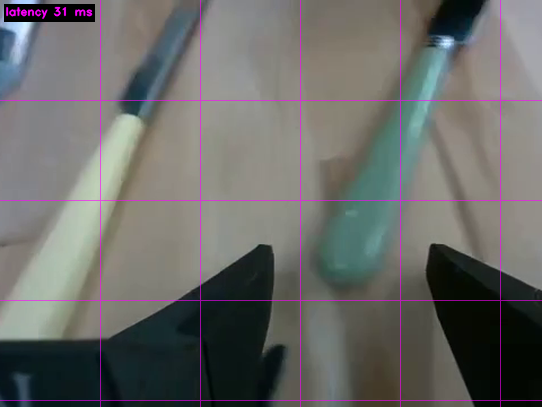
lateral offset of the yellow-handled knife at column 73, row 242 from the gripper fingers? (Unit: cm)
9.5 left
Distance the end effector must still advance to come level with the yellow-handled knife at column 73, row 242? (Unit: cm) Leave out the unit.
1.3
